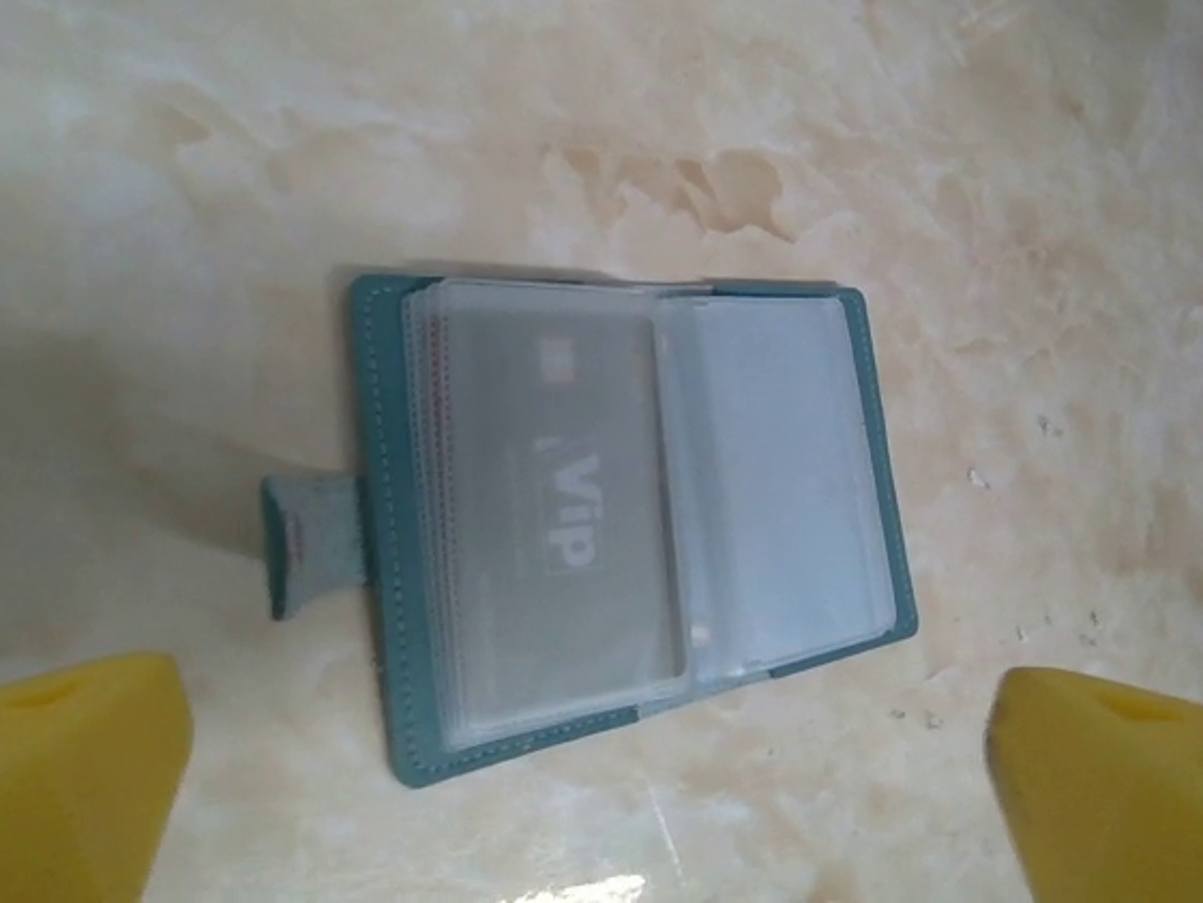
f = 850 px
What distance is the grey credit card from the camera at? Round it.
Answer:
18 cm
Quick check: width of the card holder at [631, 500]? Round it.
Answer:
10 cm
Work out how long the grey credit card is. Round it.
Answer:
9 cm
